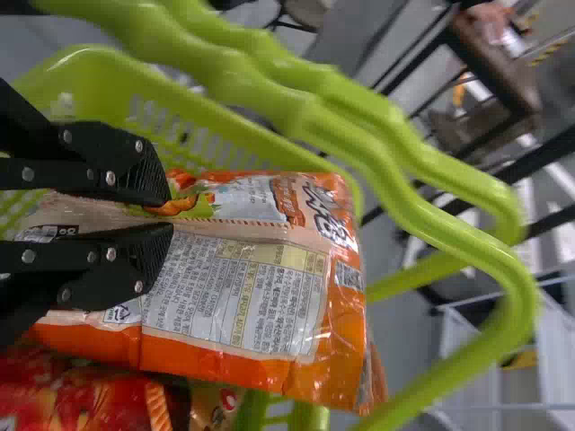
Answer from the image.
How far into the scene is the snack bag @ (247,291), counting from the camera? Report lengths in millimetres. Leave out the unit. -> 175
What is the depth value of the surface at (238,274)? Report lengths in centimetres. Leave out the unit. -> 17.7
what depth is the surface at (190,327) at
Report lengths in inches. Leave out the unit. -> 6.7
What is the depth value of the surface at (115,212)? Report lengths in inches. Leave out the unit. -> 7.6
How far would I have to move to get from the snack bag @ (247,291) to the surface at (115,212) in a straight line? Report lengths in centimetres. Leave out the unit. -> 8.6
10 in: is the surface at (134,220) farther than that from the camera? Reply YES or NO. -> NO
